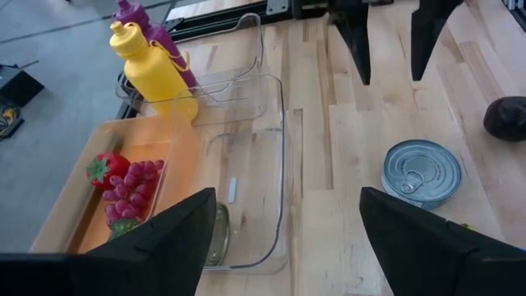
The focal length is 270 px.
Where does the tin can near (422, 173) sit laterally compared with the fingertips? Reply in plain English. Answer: 0.180 m to the right to line up with the tin can near (422, 173).
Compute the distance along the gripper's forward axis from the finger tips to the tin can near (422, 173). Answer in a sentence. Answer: That'd be 0.197 m.
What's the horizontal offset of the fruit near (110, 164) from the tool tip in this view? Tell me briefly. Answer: From here, 0.261 m to the left.
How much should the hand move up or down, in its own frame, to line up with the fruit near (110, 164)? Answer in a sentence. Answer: The up/down move of the end effector in its own frame that lines it up with the fruit near (110, 164) is 0.113 m down.
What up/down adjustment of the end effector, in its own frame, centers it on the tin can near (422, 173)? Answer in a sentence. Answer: In the gripper's own frame, the vertical correction needed to align with the tin can near (422, 173) is 0.080 m down.
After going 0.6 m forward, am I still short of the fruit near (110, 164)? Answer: Nope.
